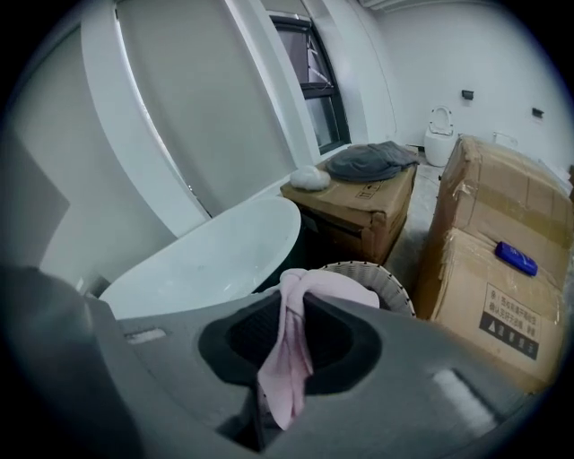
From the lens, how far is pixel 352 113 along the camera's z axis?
3.818ft

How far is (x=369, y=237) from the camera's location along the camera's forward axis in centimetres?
36.6

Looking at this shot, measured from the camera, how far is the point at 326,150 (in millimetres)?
1401

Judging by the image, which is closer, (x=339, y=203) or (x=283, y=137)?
(x=339, y=203)

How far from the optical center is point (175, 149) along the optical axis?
0.619m

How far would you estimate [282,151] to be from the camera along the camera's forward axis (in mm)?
1010

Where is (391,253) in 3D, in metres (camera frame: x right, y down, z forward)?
(0.689, 0.183, 0.775)

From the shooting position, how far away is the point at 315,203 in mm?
512

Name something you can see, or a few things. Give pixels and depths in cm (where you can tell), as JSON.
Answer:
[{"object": "cloth", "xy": [284, 354]}, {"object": "basket", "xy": [380, 275], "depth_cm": 37.1}]

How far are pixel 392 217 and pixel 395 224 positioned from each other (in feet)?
0.332

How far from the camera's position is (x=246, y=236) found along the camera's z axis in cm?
82.3

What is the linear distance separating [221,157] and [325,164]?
0.671m

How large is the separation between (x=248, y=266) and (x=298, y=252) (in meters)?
0.583

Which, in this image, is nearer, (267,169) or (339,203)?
(339,203)

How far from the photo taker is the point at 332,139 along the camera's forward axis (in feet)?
4.956

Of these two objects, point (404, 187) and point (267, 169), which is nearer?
point (404, 187)

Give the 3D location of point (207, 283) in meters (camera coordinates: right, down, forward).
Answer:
(-0.540, 0.385, 0.787)

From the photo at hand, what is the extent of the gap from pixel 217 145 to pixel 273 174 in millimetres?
469
